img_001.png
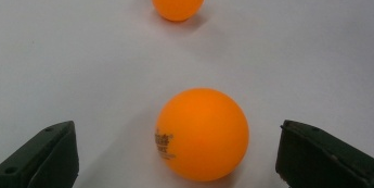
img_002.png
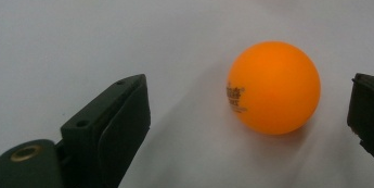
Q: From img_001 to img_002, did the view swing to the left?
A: Yes
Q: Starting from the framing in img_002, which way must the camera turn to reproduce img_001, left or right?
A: Right
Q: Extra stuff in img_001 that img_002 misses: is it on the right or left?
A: Right
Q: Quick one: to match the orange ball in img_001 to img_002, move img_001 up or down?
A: Up
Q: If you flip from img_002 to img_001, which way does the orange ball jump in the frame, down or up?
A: Down
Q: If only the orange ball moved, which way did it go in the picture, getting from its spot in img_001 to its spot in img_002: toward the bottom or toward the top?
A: Toward the top
